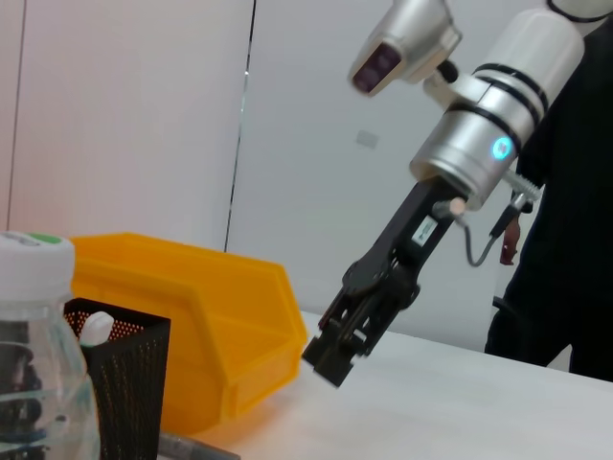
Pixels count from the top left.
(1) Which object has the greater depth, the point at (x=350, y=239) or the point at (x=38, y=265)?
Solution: the point at (x=350, y=239)
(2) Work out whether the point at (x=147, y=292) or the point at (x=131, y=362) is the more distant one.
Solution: the point at (x=147, y=292)
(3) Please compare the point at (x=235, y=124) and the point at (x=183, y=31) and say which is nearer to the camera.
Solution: the point at (x=183, y=31)
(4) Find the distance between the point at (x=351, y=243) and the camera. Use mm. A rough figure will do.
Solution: 850 millimetres
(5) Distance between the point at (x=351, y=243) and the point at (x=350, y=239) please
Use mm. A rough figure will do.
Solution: 8 millimetres
